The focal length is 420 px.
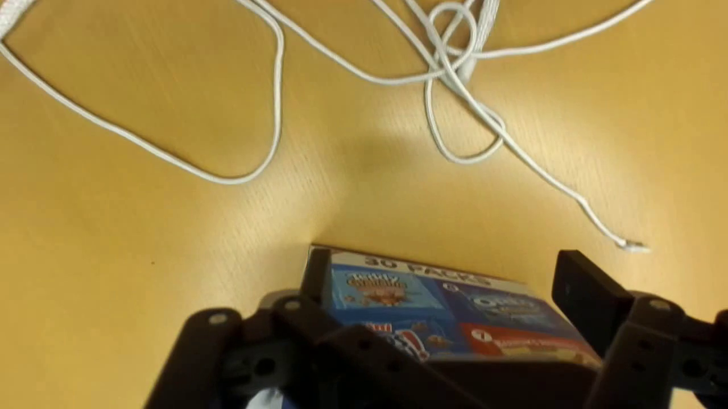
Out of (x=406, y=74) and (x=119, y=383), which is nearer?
(x=406, y=74)

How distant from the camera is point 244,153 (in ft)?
1.31

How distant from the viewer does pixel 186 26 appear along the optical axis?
368mm

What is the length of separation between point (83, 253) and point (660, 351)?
475 mm

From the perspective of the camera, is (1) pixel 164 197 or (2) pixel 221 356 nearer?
(2) pixel 221 356

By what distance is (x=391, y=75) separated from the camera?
0.39 meters

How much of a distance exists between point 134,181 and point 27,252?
13.3 cm

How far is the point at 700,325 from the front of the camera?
0.11 meters

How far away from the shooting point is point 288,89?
1.265ft

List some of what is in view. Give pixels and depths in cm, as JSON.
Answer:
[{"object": "box wall", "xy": [398, 289], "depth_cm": 35.8}]

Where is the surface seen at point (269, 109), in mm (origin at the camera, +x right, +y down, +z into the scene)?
(-90, -91, 390)

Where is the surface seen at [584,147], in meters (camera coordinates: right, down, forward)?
(0.215, -0.059, 0.410)

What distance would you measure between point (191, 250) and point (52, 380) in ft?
0.70

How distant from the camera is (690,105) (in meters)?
0.40

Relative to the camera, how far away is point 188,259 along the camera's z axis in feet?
1.39

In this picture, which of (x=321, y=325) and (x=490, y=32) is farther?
(x=490, y=32)

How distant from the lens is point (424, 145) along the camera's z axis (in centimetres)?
40.5

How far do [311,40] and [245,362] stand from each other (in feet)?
1.07
